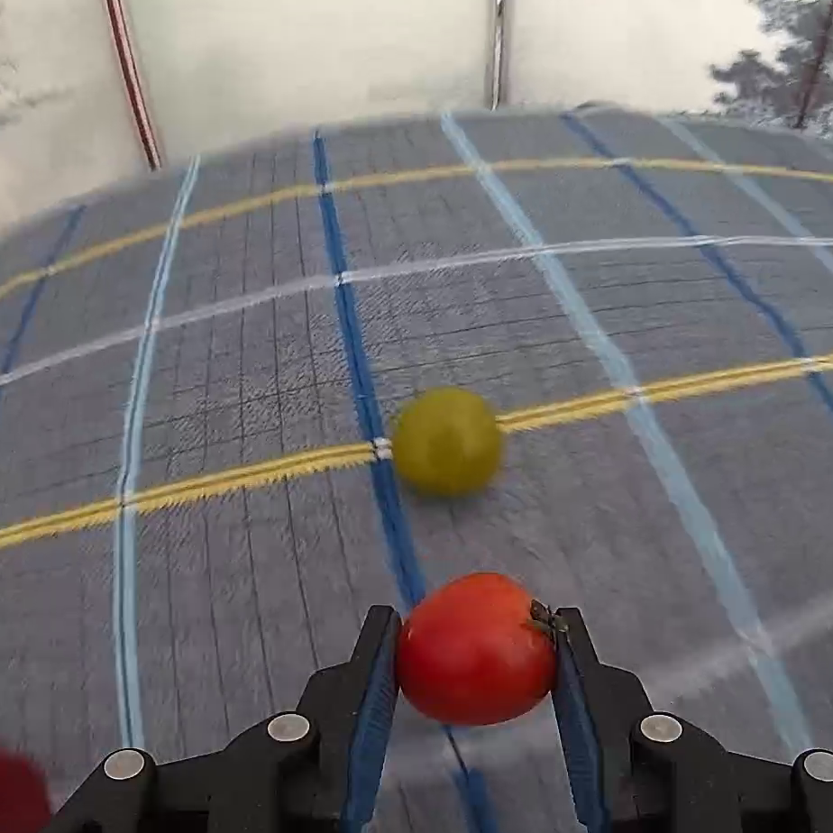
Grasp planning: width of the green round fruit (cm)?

~3.6 centimeters.

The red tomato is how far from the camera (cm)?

~10.4 centimeters.

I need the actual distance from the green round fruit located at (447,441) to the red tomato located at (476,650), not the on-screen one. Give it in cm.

~8.0 centimeters.

